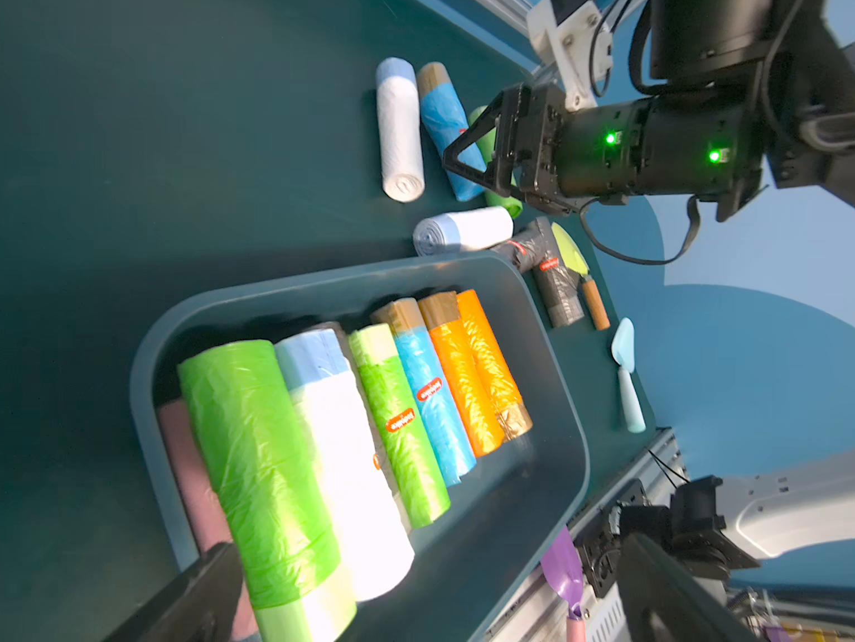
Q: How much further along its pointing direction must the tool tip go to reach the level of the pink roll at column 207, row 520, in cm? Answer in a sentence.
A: It's 7.0 cm.
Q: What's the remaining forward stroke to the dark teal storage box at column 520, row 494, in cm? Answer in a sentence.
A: I'd say 21.1 cm.
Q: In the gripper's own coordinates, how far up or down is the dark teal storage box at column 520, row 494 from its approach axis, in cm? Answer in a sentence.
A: Go 22.3 cm down.
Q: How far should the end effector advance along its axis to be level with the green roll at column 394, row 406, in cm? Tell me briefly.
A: The green roll at column 394, row 406: 16.5 cm.
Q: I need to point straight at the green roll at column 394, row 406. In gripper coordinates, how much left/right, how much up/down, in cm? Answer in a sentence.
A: Go 2.4 cm to the left and 8.4 cm down.
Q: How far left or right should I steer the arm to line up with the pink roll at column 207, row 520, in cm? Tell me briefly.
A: Estimate: 11.3 cm to the left.
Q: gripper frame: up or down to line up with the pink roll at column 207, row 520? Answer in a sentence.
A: In the end effector's frame, the vertical direction toward the pink roll at column 207, row 520 is down.
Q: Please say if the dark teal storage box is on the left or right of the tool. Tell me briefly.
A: Going by the photo, right.
